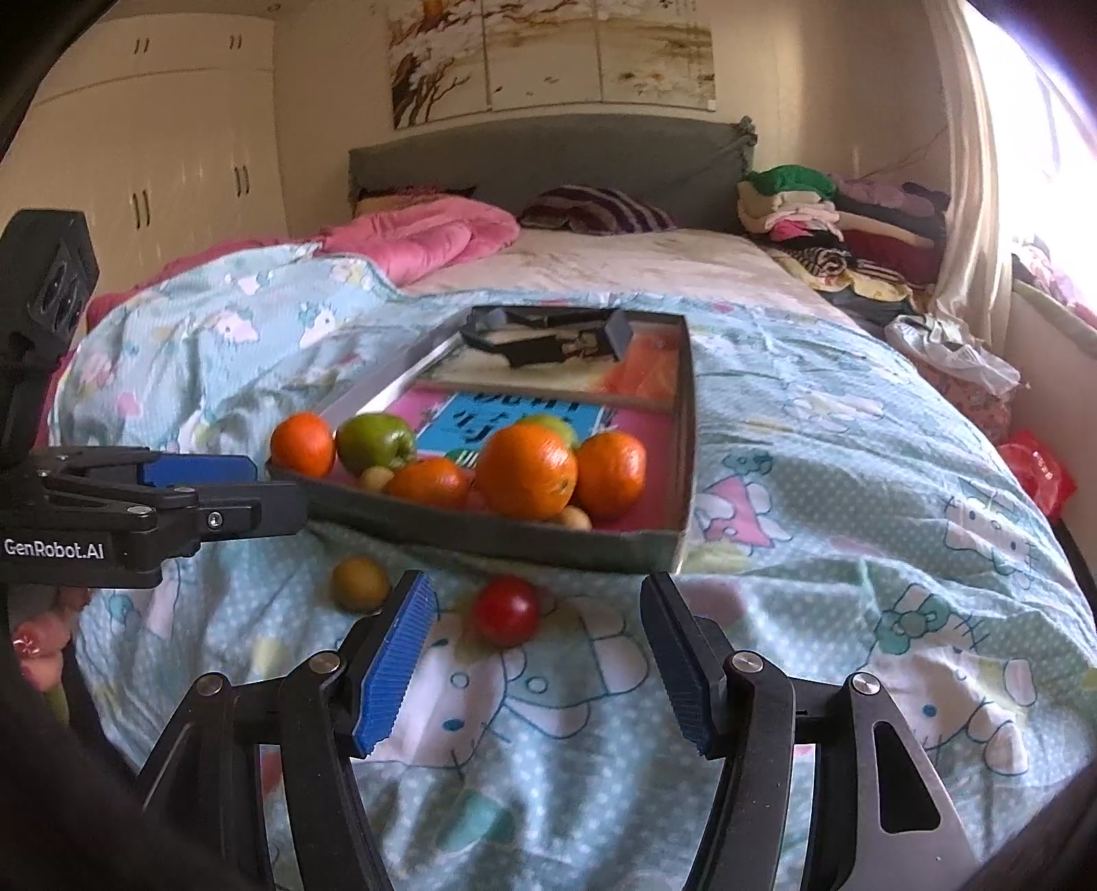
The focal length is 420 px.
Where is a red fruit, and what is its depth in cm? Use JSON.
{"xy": [506, 610], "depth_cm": 15.8}
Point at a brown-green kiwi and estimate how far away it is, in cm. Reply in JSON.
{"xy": [358, 582], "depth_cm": 16.7}
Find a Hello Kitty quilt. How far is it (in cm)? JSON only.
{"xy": [858, 480], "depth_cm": 19.8}
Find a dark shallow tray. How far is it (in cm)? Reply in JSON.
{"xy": [659, 548], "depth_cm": 15.3}
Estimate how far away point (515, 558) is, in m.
0.176
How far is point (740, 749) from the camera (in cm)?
5.1
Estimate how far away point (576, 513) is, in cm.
17.3
